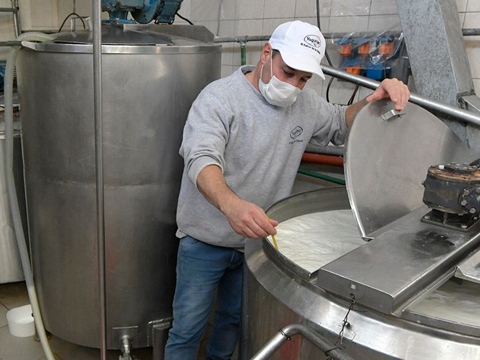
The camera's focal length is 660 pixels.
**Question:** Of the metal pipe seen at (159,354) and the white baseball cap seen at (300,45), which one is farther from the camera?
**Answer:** The metal pipe.

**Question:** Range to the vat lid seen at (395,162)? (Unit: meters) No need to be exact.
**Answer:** 2.2 meters.

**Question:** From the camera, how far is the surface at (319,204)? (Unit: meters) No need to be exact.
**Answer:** 2.6 meters.

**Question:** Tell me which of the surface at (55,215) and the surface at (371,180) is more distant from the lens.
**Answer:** The surface at (55,215).

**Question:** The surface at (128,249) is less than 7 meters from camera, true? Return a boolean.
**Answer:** True

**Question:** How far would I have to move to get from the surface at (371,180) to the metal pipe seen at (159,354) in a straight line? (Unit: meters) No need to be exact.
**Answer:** 1.3 meters.

